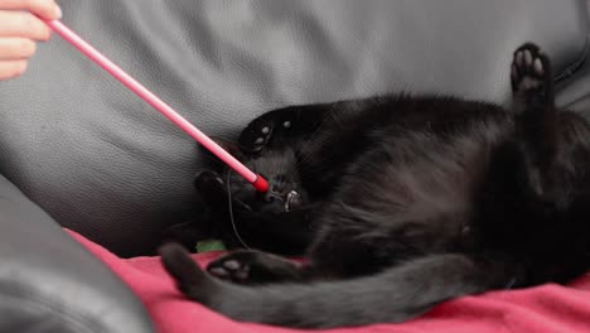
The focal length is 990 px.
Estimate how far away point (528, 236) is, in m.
0.890
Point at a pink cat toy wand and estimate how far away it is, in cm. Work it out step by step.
Pixel: (155, 104)
Endpoints: (44, 20), (266, 189)
Apparent span = sqrt((266 - 44)^2 + (189 - 20)^2) = 279 px
True span ≈ 25.0 cm
Depth = focal length * true span / apparent span = 990 * 25.0 / 279 = 88.7 cm
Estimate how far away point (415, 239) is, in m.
0.904
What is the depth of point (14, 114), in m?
0.997
